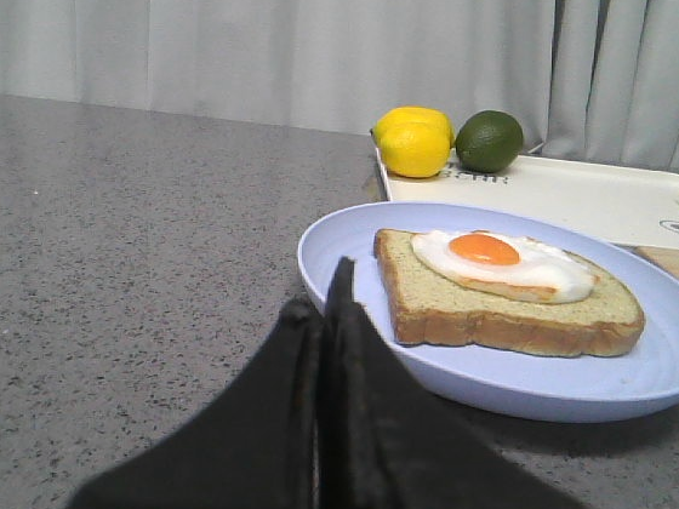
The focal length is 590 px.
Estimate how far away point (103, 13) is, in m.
0.727
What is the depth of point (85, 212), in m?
0.430
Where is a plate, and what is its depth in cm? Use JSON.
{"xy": [518, 393], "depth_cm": 23.2}
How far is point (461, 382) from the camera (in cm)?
23.8
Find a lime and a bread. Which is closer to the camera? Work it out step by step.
Lime: at (489, 141), depth ≈ 62.5 cm
Bread: at (434, 310), depth ≈ 29.7 cm
Compare the depths: 29.7 < 62.5
Answer: bread
